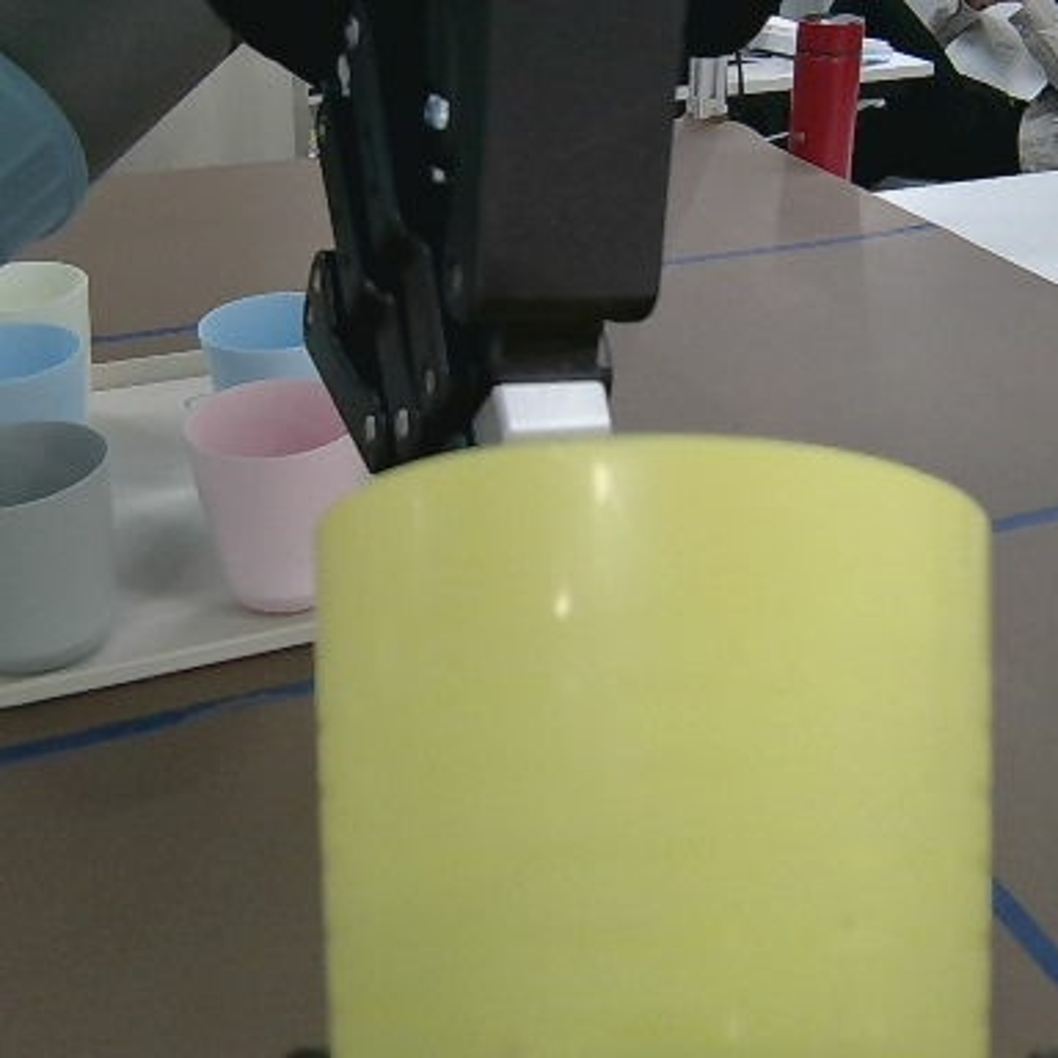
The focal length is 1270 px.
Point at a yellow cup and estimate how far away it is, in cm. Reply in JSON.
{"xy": [657, 687], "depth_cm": 12.8}
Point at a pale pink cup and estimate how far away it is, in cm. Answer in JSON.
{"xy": [263, 422], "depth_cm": 56.2}
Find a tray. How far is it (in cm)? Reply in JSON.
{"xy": [177, 618], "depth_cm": 54.8}
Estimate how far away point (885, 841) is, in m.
0.127
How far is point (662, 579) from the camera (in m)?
0.130
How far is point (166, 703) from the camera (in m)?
0.501
